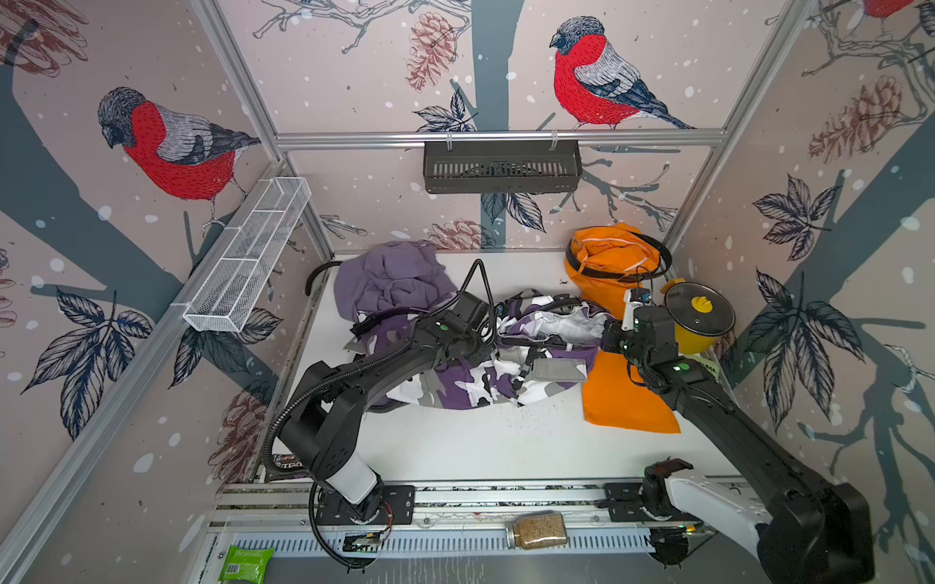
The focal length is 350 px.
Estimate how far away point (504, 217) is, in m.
1.188
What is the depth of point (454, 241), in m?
1.253
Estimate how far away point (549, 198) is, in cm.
113.7
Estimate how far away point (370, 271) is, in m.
1.099
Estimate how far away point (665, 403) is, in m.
0.595
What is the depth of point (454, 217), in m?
1.189
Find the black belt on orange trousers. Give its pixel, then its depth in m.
(649, 274), 1.128 m
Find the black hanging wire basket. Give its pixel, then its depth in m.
(450, 167), 0.958 m
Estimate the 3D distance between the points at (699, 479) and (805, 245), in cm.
49.5
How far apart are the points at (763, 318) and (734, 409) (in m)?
0.434
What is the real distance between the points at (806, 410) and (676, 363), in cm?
35.8
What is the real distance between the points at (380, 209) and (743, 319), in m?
1.066
